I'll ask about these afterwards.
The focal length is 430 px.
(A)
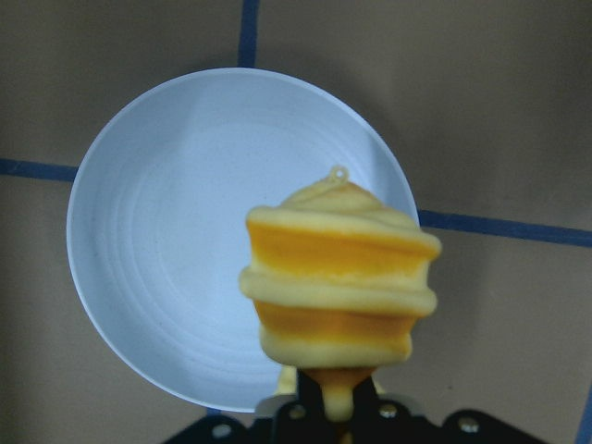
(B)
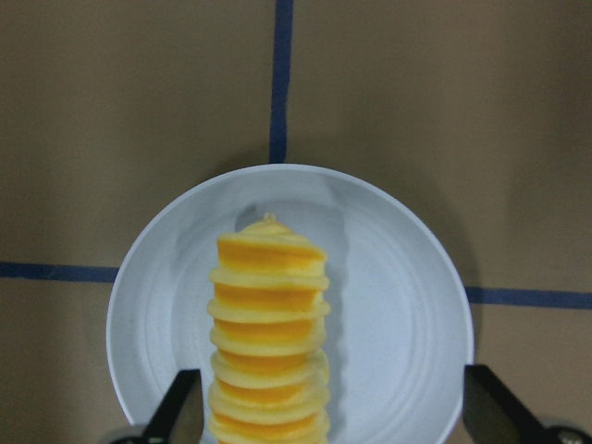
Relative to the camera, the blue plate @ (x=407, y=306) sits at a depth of 9.8 inches.
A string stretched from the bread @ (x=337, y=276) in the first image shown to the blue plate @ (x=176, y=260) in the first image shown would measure 6.5 inches.
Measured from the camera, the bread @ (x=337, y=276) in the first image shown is 5.1 inches away.
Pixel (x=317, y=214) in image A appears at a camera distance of 5.1 inches.
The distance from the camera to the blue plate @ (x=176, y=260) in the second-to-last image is 10.6 inches.
